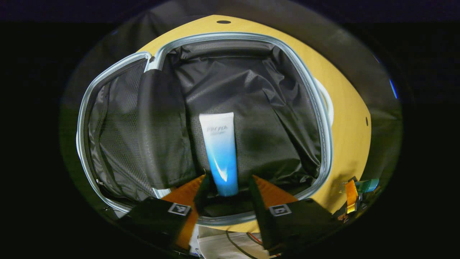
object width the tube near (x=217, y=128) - 3.6 centimeters.
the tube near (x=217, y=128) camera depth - 14.7 centimeters.
